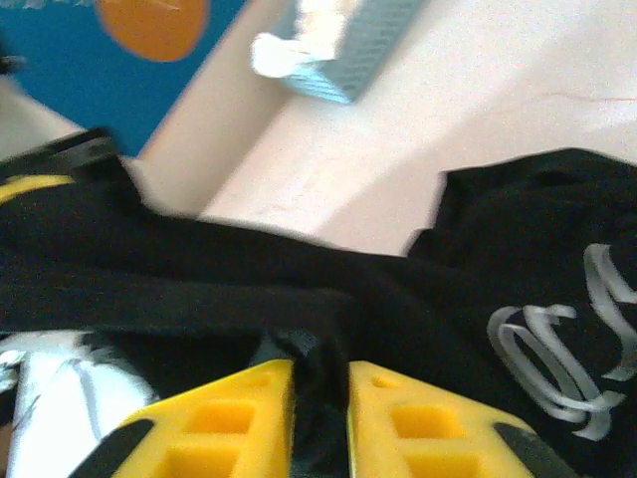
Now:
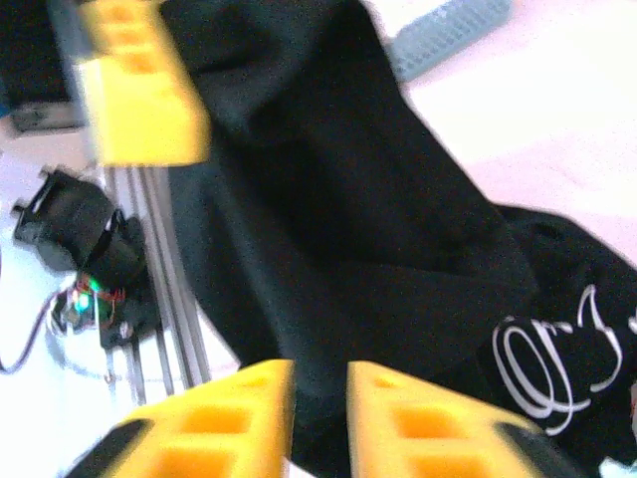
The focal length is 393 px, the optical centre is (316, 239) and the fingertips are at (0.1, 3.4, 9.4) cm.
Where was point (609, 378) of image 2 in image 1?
[631, 360]
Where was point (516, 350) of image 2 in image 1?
[518, 347]
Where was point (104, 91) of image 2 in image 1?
out of view
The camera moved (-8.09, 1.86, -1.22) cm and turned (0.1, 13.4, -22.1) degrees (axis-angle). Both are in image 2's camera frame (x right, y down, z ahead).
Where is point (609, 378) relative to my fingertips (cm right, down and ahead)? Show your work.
In image 1: (631, 360)
Lens distortion: small
Without the rotation = (631, 360) rotated by (-0.1, -13.4, 22.1) degrees = (447, 426)
Parallax in x = 447 − 609 = -162 px
Pixels from centre = 447 − 316 = 131 px
Depth = (focal length × move right − pixels from centre × move ahead) ÷ parallax = (393 × (-8.09) − 131 × (-1.22)) ÷ (-162) = (-3179.37 − (-159.82)) ÷ (-162) = -3019.55 ÷ (-162) = 18.6 cm
Right of the camera ≈ 14.1 cm
Down from the camera ≈ 6.7 cm
From the fingertips = (right, down, depth) − fingertips = (14.1, 6.7, 18.6) − (0.1, 3.4, 9.4) = (14.0, 3.3, 9.2) cm
Would closing now pinch that exact spot? no
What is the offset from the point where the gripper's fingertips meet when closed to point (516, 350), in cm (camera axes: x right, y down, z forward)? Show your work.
In image 1: (518, 347)
Lens distortion: small
Without the rotation = (518, 347) rotated by (-0.1, -13.4, 22.1) degrees = (365, 386)
Parallax in x = 365 − 516 = -151 px
Pixels from centre = 365 − 316 = 49 px
Depth = (focal length × move right − pixels from centre × move ahead) ÷ parallax = (393 × (-8.09) − 49 × (-1.22)) ÷ (-151) = (-3179.37 − (-59.78)) ÷ (-151) = -3119.59 ÷ (-151) = 20.7 cm
Right of the camera = (x − centre x) × depth ÷ focal length = (516 − 316) × 20.7 ÷ 393 = 10.5 cm
Down from the camera = (y − centre y) × depth ÷ focal length = (350 − 239) × 20.7 ÷ 393 = 5.8 cm
From the fingertips = (right, down, depth) − fingertips = (10.5, 5.8, 20.7) − (0.1, 3.4, 9.4) = (10.4, 2.4, 11.3) cm
Would closing now pinch that exact spot? no
